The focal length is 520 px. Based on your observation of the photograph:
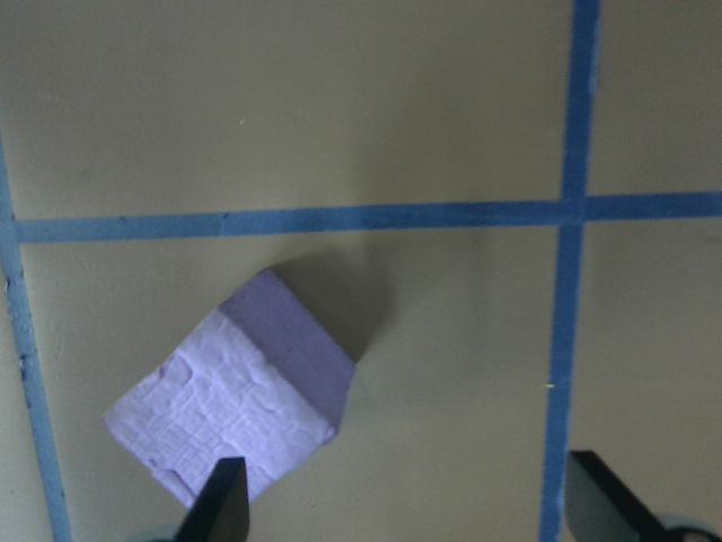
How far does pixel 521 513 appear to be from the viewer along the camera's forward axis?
24.4cm

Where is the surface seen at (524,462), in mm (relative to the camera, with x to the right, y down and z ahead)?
(72, 87, 238)

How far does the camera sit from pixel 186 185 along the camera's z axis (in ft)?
0.721

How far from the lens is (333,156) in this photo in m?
0.211

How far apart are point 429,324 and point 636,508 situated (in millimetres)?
119

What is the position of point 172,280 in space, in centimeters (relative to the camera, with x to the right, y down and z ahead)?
(-8.5, 0.4, 23.0)

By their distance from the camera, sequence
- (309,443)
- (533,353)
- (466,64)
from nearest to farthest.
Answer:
(309,443)
(466,64)
(533,353)

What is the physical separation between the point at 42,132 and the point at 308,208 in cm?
11.7

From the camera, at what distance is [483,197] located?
211 mm

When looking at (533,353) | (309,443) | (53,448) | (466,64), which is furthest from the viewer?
(53,448)

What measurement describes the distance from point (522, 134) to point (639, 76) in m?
0.047

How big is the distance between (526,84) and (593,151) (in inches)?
1.48

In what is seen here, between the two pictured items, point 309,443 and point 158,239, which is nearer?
point 309,443

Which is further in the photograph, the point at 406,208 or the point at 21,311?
the point at 21,311

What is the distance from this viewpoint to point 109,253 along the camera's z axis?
23.0 centimetres

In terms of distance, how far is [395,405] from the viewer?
236mm

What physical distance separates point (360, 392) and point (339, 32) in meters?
0.151

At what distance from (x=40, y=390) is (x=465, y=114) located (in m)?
0.232

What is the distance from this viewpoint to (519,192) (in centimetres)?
21.0

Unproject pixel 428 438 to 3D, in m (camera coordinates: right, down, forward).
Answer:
(0.029, 0.077, 0.238)

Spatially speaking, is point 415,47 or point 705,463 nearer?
point 415,47

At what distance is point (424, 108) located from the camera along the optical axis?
20.4 cm

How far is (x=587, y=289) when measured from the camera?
0.711 ft
